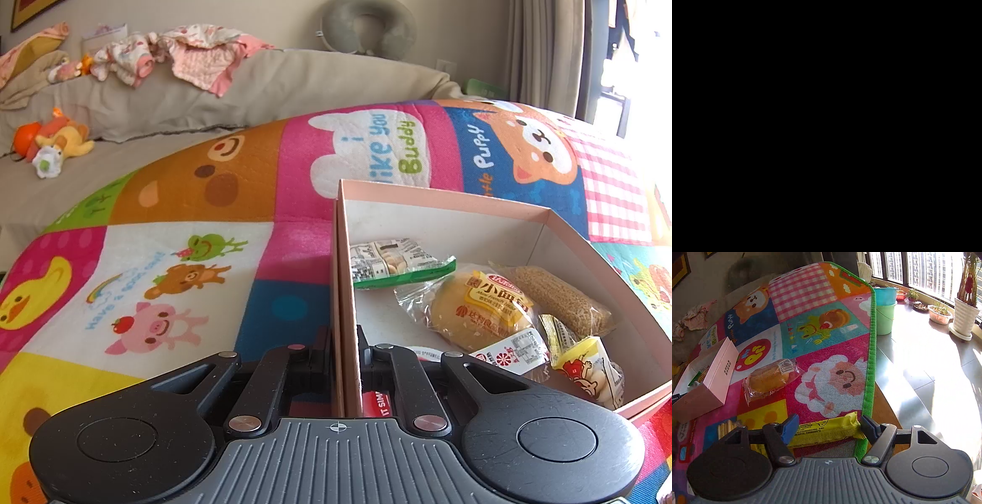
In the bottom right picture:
[INFO] the pink box at 720,372 camera depth: 25.3 cm
[INFO] distance from camera to the wrapped bread roll at 769,378: 19.9 cm
[INFO] viewer distance to the surface at 762,347: 35.5 cm
[INFO] foreground pick, the surface at 821,282 vs the surface at 830,366: the surface at 830,366
